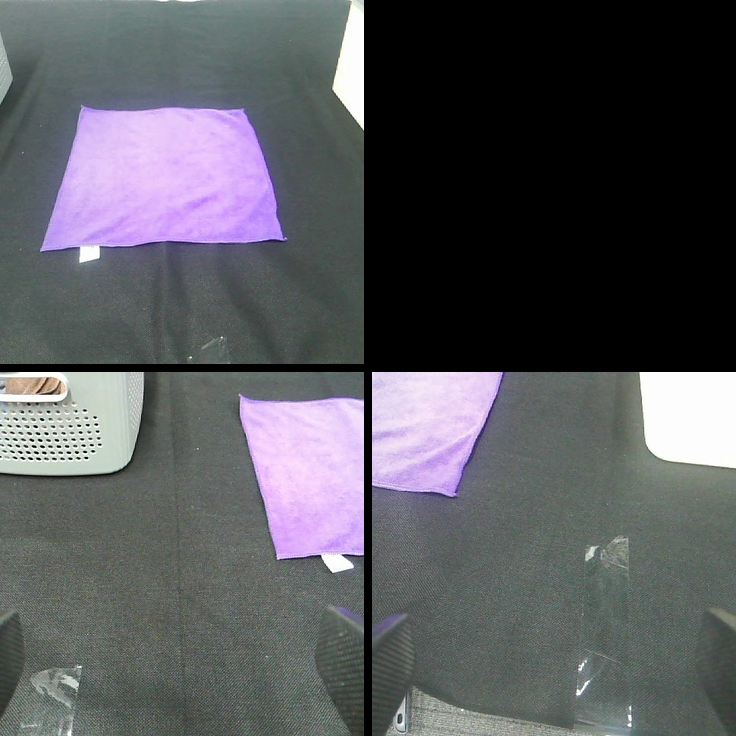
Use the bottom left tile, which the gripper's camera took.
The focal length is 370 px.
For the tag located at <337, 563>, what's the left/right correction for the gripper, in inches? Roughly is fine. right by 7 inches
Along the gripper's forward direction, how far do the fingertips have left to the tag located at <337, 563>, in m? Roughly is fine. 0.26 metres
